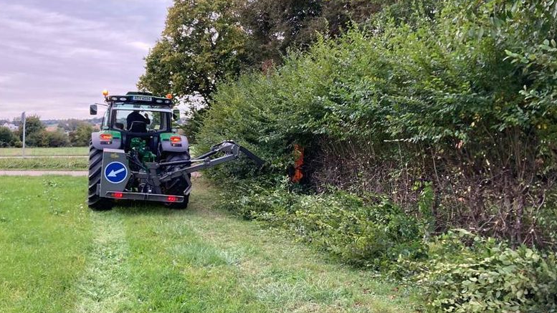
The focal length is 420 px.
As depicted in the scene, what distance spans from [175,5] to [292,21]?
7.75 metres

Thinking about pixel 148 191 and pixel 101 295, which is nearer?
pixel 101 295

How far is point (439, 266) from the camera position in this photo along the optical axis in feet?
10.6

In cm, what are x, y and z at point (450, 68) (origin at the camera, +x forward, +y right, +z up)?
(376, 151, 77)

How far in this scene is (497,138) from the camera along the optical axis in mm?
3793

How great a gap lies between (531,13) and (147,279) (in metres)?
3.92

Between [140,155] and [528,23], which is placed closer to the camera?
[528,23]

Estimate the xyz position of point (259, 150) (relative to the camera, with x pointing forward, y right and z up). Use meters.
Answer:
(7.87, -0.36, 0.11)

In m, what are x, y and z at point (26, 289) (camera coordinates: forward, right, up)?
(3.64, -2.20, -1.17)

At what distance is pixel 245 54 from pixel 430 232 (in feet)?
50.9

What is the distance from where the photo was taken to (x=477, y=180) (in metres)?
4.04

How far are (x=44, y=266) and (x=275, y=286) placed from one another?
2.37 m

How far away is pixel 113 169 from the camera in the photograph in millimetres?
6918

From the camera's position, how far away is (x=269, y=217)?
6441 millimetres

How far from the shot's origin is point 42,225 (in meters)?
6.08

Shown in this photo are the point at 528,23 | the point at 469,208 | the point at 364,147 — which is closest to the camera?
the point at 528,23

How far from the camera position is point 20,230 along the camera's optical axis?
5738 mm

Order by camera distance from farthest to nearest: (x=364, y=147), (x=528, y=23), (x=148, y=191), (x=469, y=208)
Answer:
1. (x=148, y=191)
2. (x=364, y=147)
3. (x=469, y=208)
4. (x=528, y=23)

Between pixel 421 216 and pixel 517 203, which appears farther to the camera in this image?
pixel 421 216

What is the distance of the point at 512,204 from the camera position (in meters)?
3.68

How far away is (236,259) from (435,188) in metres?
2.32

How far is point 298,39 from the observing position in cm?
1330

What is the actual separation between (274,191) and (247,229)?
35.4 inches
